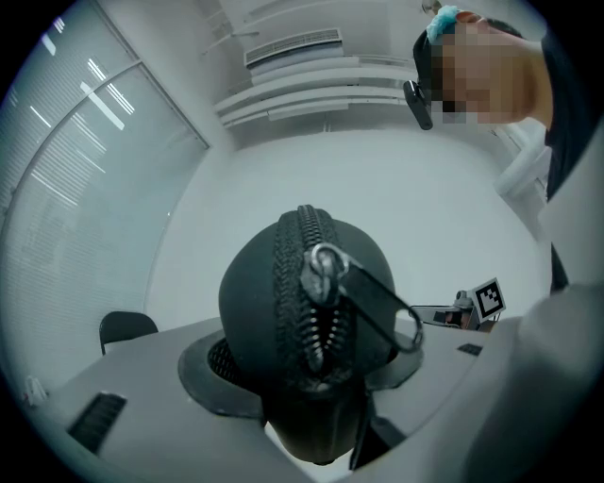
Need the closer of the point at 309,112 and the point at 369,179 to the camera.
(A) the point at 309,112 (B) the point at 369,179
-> (B) the point at 369,179
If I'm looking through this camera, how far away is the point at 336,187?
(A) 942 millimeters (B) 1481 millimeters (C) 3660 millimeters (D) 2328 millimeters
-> (A) 942 millimeters
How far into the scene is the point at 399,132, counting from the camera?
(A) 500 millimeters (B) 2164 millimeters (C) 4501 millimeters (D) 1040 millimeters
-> (D) 1040 millimeters
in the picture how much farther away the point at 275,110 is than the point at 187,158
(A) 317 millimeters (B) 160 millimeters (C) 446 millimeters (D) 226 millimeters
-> (B) 160 millimeters
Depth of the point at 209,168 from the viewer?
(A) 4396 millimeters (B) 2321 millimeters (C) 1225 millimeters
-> (C) 1225 millimeters
